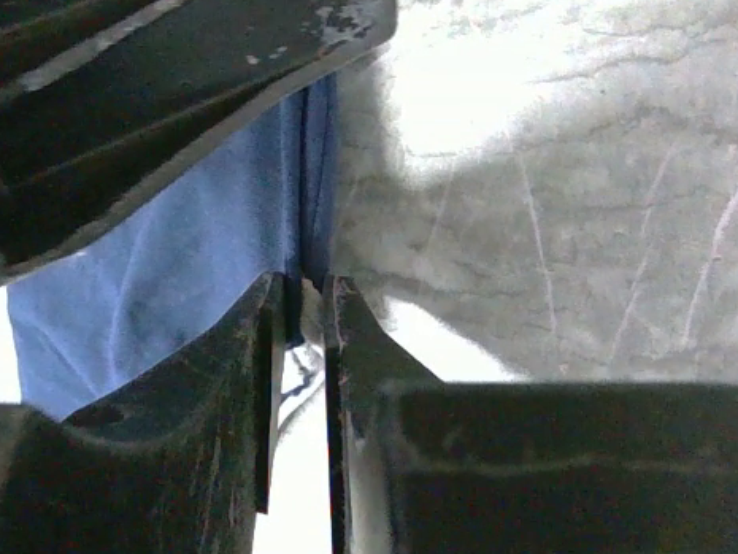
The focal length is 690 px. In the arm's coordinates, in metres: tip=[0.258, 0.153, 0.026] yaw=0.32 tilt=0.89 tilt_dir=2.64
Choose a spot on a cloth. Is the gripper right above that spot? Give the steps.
Cloth: at (121, 302)
Going straight down, the gripper lands at: (354, 271)
Offset right in the picture ≈ -0.074 m
Offset up in the picture ≈ -0.024 m
Picture right, in the arm's axes = (cos(yaw), sin(yaw)) = (cos(0.32), sin(0.32)) = (0.949, 0.315)
Picture up, in the arm's axes = (-sin(yaw), cos(yaw)) = (-0.315, 0.949)
Move = offset right * picture right + offset up * picture up = -0.074 * (0.949, 0.315) + (-0.024) * (-0.315, 0.949) = (-0.063, -0.046) m
New position = tip + move = (0.258, 0.153) + (-0.063, -0.046) = (0.195, 0.107) m
Length of the move = sqrt((-0.063)^2 + (-0.046)^2) = 0.078 m
Lined up (within 0.02 m)? 0.078 >= 0.02, so no
